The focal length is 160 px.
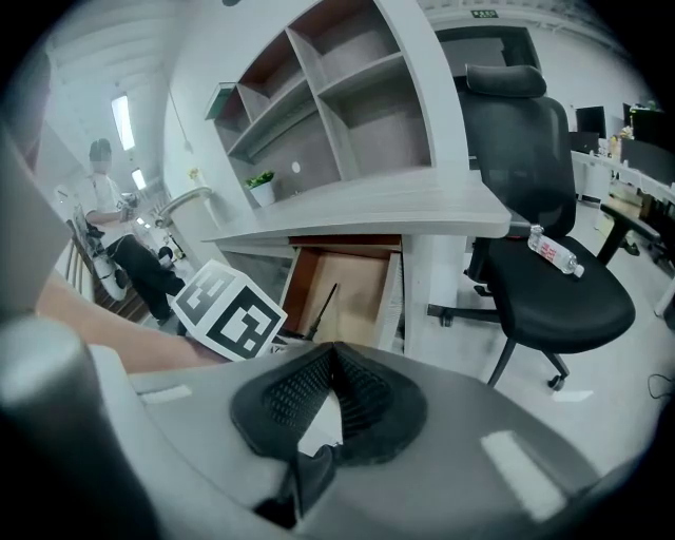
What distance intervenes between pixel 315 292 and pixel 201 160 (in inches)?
65.41

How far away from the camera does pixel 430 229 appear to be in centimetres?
10.3

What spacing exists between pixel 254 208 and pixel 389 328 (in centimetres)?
88.5

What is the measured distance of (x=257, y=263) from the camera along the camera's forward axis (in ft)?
2.77

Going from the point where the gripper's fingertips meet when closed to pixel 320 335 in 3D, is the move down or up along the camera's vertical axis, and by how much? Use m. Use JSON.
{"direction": "down", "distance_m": 0.082}

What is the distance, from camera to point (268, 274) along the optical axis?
0.91 m

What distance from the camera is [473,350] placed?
0.52 meters

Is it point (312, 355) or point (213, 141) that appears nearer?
point (312, 355)

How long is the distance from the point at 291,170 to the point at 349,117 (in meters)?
0.36

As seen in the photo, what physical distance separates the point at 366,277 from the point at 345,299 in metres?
0.05

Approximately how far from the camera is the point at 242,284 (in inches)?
4.39

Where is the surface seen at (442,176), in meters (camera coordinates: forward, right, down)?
(0.202, 0.165, -0.134)

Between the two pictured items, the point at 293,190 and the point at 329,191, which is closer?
the point at 329,191

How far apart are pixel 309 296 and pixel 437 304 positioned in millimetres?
656

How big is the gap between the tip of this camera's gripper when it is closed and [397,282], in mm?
121

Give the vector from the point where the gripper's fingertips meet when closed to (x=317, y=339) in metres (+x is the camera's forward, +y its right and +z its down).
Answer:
(0.175, -0.026, 0.089)

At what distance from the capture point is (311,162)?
586mm

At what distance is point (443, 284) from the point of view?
595mm

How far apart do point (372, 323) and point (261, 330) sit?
169mm

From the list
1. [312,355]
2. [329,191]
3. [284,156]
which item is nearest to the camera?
[312,355]

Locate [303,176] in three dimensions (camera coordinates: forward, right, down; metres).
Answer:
(0.649, -0.143, -0.384)

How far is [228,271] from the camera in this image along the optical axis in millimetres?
118

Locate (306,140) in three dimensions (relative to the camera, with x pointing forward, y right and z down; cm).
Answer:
(53.1, -11.4, -48.1)

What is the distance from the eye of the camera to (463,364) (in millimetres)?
496

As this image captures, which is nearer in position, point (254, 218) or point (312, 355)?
point (312, 355)

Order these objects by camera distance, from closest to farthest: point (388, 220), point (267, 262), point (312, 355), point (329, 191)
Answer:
point (312, 355) → point (388, 220) → point (329, 191) → point (267, 262)

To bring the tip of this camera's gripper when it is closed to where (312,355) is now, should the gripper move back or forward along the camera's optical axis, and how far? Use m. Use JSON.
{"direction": "back", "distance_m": 0.019}
